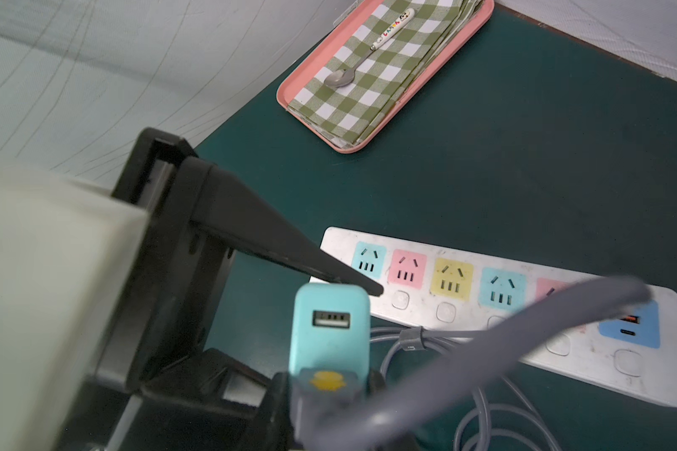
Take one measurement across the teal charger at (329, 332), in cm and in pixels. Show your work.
Actual size ≈ 2.5 cm
Edge pixels: (293, 329), (369, 336)
Size in pixels = √((369 - 293)² + (336 - 329)²) = 76 px
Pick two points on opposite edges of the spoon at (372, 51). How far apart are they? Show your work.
Actual size ≈ 17.0 cm
Edge pixels: (330, 87), (412, 17)
Size in pixels = √((412 - 330)² + (87 - 17)²) = 108 px
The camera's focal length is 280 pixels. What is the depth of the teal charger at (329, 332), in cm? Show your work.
Distance from the camera = focal length × actual size / size in pixels = 280 × 2.5 / 76 = 9.2 cm
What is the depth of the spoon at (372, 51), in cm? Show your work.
Distance from the camera = focal length × actual size / size in pixels = 280 × 17.0 / 108 = 44.1 cm
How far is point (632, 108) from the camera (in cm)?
30.8
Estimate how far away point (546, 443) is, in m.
0.228
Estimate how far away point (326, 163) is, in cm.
42.2
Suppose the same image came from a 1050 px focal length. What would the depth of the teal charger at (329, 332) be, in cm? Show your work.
Distance from the camera = focal length × actual size / size in pixels = 1050 × 2.5 / 76 = 34.5 cm
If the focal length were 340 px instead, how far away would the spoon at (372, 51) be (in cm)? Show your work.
Distance from the camera = focal length × actual size / size in pixels = 340 × 17.0 / 108 = 53.5 cm
